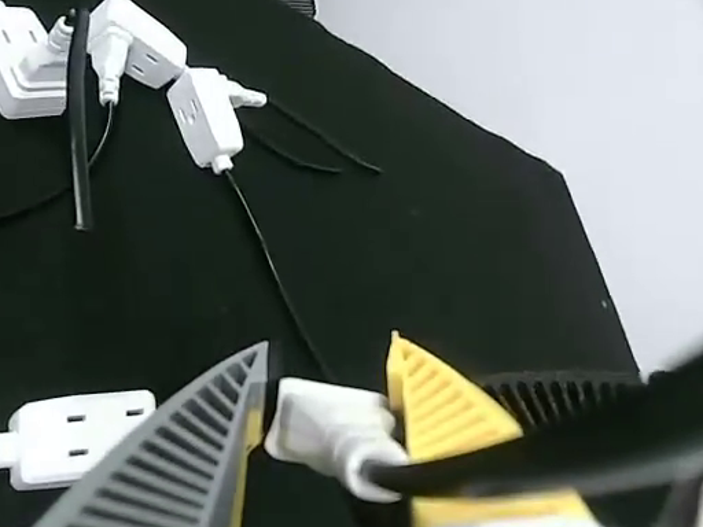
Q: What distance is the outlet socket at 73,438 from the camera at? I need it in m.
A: 0.222 metres.
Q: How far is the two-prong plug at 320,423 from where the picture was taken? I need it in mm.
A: 103 millimetres.
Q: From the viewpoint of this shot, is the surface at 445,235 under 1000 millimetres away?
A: Yep.
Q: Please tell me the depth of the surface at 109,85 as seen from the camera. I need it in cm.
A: 30.2 centimetres.
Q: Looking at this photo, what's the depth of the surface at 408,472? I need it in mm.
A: 84 millimetres.
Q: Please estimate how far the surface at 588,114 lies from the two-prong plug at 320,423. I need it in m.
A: 0.807 metres.
